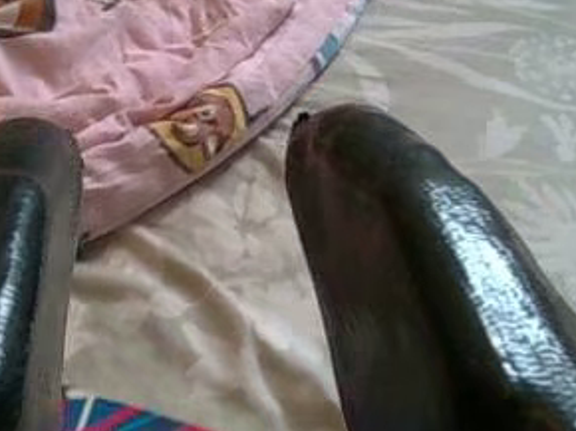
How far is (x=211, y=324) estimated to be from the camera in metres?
0.421

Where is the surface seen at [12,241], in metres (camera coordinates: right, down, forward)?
(-0.024, 0.002, 0.066)

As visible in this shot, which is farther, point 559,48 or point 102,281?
point 559,48

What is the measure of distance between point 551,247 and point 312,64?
7.75 inches

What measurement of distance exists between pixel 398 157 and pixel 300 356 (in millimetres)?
350

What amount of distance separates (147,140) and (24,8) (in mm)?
156

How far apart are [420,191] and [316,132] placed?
2.5 centimetres

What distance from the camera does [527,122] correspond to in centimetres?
59.4

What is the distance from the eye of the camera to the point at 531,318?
0.066 metres

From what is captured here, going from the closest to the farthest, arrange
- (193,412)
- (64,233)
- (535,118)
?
1. (64,233)
2. (193,412)
3. (535,118)

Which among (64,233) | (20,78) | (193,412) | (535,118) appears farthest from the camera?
(535,118)

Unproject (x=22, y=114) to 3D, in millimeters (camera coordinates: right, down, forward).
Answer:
(-156, -59, 446)

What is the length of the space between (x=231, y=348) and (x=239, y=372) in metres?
0.014

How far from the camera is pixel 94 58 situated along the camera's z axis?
1.664 ft

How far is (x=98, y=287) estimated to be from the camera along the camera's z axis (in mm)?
420

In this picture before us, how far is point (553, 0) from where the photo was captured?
708mm

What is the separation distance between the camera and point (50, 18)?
0.519 meters

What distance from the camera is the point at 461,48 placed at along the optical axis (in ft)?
2.090

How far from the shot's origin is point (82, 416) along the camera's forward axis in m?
0.362

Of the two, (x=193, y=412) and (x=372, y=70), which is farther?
(x=372, y=70)

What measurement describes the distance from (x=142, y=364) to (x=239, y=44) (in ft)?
0.811

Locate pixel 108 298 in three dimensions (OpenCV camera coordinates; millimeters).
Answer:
(-97, 45, 417)
